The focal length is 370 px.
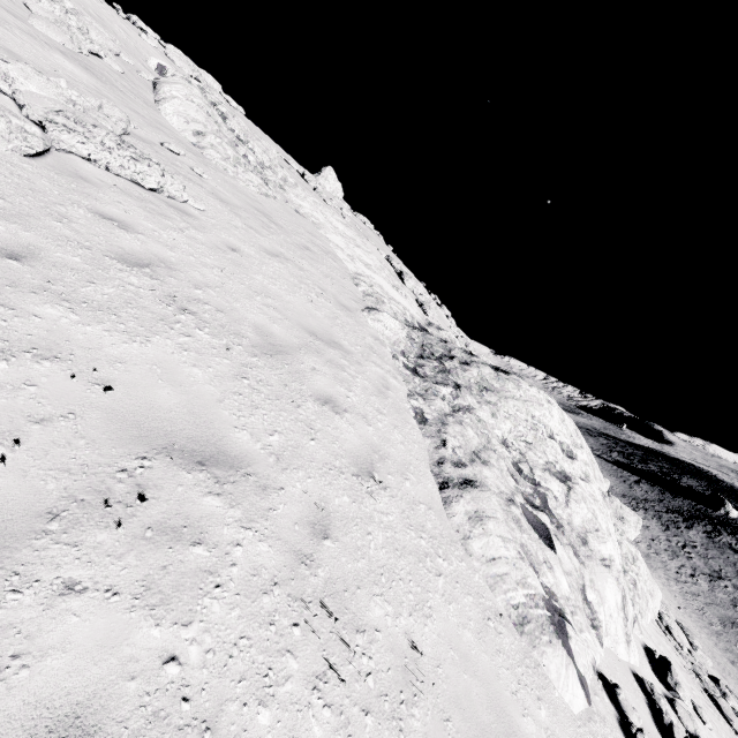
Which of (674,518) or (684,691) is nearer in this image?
(684,691)

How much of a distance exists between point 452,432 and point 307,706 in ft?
18.4

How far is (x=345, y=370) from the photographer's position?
22.3 feet

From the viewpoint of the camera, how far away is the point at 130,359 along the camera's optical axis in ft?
12.4

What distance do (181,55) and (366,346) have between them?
26.2 m

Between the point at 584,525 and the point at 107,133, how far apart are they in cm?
1259

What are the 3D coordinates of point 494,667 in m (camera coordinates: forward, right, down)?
(4.18, 1.42, 3.37)

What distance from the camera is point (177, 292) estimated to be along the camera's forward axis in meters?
5.21

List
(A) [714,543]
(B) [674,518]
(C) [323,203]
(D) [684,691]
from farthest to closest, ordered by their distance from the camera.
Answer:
(B) [674,518] > (A) [714,543] > (C) [323,203] > (D) [684,691]

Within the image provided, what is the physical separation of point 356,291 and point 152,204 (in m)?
6.17

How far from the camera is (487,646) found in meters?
4.33

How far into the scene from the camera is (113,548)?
2.46 metres

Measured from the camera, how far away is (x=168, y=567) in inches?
102

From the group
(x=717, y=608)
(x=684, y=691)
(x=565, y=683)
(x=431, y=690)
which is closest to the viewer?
(x=431, y=690)

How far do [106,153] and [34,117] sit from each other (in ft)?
3.54

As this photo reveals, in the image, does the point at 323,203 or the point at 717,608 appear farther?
the point at 717,608

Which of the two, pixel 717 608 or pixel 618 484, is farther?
pixel 618 484

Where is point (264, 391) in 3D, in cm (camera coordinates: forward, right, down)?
(475, -134, 29)

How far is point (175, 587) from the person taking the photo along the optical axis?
99.4 inches

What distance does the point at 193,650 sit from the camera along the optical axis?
2355 millimetres

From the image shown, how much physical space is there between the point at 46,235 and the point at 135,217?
1.98 metres

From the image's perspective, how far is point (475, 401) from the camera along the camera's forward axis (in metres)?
9.11

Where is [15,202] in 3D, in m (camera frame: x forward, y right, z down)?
(4.48, -4.30, -2.02)
